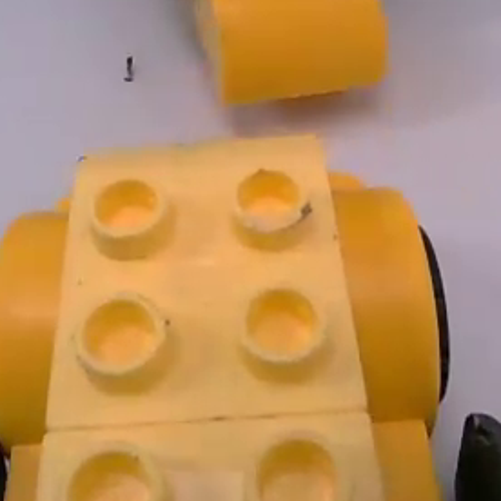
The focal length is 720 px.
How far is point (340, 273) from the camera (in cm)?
7.8
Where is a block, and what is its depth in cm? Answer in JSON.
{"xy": [206, 307], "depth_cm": 7.6}
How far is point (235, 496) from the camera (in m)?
0.064
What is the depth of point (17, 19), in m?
0.176
